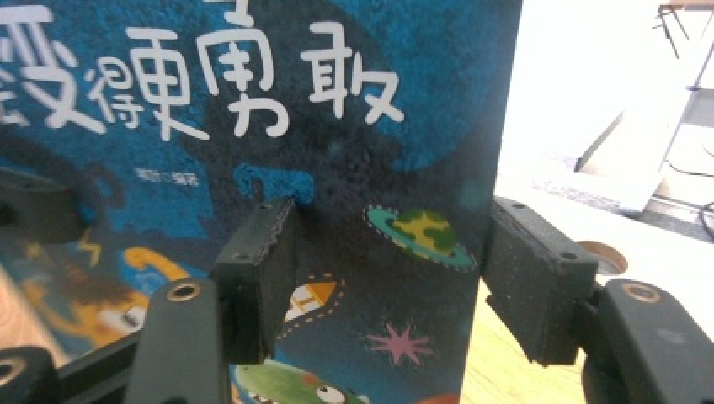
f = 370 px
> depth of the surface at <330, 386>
Depth: 15.9cm.
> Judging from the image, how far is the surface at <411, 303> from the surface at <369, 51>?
About 7.0cm.
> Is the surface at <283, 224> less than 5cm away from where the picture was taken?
No
